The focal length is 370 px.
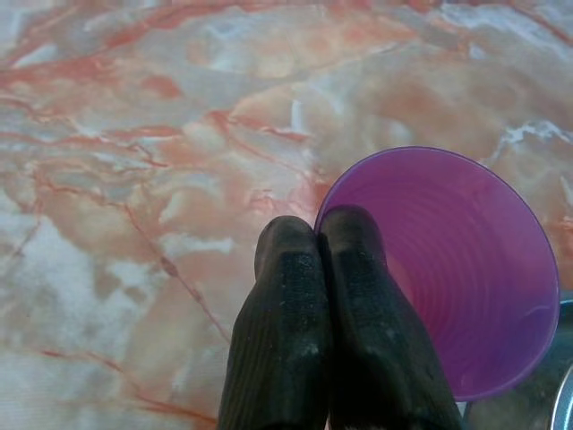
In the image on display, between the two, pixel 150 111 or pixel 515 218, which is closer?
pixel 515 218

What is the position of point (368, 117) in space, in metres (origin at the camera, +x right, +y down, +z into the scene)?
(0.057, -0.069, 0.263)

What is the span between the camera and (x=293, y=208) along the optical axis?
215mm

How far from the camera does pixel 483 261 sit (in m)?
0.131

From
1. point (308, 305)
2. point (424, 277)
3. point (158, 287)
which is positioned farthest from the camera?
point (158, 287)

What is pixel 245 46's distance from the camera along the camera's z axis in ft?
0.926

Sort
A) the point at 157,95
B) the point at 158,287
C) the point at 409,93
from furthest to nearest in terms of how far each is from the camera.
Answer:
the point at 409,93, the point at 157,95, the point at 158,287

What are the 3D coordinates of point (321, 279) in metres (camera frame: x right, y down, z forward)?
(0.006, 0.013, 0.069)

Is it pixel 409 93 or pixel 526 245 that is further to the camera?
pixel 409 93

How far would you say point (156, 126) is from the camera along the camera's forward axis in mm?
230

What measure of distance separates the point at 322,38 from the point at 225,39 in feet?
0.264

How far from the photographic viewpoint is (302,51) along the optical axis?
0.290m

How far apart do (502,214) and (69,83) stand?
0.846ft

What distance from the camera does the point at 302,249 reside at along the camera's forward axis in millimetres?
77

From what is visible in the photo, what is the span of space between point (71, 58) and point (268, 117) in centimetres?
14.1

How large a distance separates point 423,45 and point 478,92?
0.215 ft

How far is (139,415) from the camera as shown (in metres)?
0.154

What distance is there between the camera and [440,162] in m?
0.122

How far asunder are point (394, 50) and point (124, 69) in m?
0.215

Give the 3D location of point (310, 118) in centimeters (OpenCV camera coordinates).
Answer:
(1.5, -6.6, 25.4)

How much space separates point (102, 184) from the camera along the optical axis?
0.671 ft

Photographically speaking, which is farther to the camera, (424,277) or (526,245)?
(424,277)

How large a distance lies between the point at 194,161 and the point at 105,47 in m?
0.120
